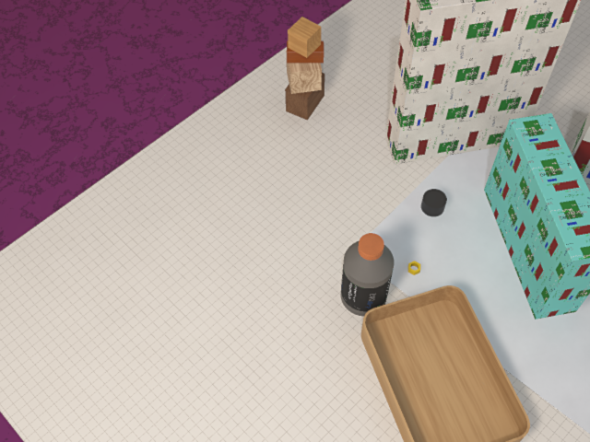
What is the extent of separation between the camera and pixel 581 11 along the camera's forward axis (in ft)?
4.131

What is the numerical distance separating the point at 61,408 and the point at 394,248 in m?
0.480

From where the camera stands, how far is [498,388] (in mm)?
902

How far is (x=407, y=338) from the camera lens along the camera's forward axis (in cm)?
93.8

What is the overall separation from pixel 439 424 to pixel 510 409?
0.291ft

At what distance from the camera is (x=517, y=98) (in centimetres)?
101.2

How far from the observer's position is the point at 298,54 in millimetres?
1055

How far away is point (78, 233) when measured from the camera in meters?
1.033

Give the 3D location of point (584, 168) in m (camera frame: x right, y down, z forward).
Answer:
(0.391, -0.070, 0.987)

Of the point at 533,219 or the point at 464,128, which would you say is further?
the point at 464,128

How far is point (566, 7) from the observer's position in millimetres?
881

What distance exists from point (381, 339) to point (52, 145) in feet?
4.205

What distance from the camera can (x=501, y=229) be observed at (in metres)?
1.020

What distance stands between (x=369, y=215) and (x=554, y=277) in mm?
277

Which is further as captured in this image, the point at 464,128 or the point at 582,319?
the point at 464,128

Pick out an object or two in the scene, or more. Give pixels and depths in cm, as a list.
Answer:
- box (542, 215): 87.7 cm
- cube (304, 76): 107.3 cm

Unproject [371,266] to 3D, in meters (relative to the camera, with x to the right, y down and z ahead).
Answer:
(0.092, 0.054, 0.870)

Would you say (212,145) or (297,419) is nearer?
(297,419)
